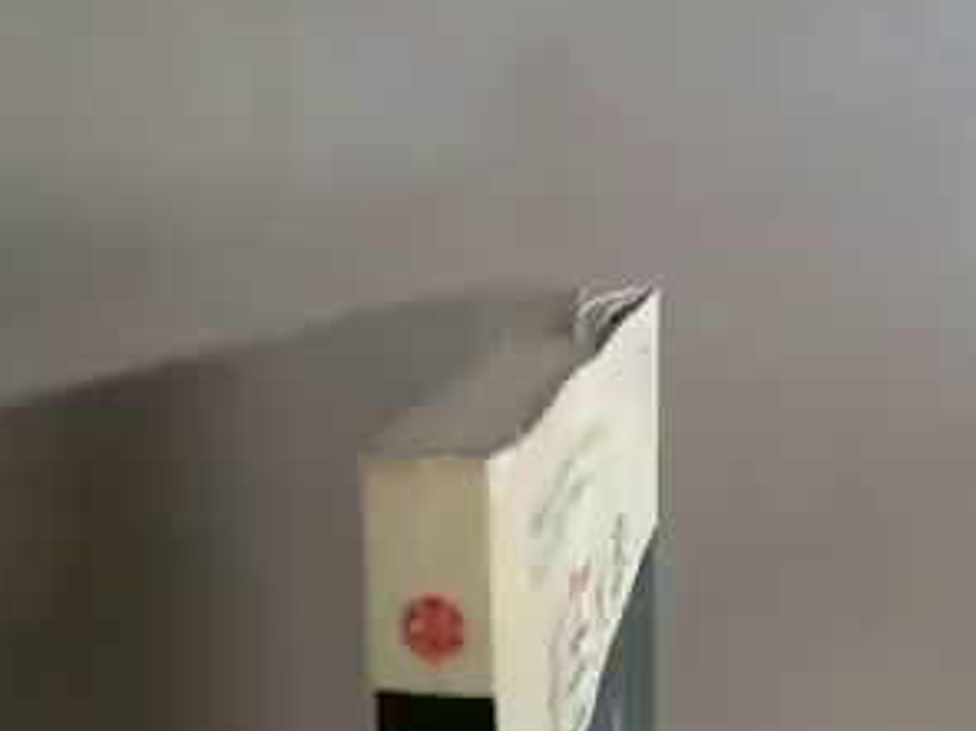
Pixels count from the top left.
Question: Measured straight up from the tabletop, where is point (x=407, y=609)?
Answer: approximately 17.9 centimetres

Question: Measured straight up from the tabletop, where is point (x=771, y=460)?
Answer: approximately 0.0 centimetres

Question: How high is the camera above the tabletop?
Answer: approximately 26.3 centimetres

